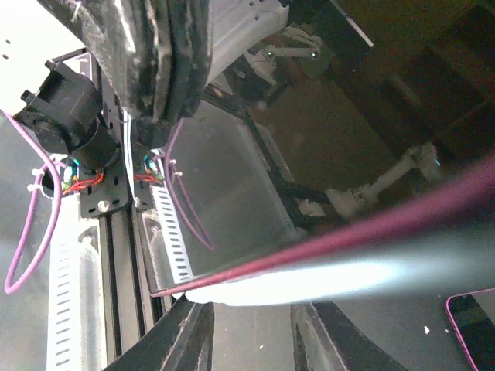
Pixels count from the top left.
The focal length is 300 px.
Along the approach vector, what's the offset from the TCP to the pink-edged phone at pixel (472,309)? 13.9 cm
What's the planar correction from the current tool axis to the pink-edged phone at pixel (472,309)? right 21.3 cm; down 15.9 cm
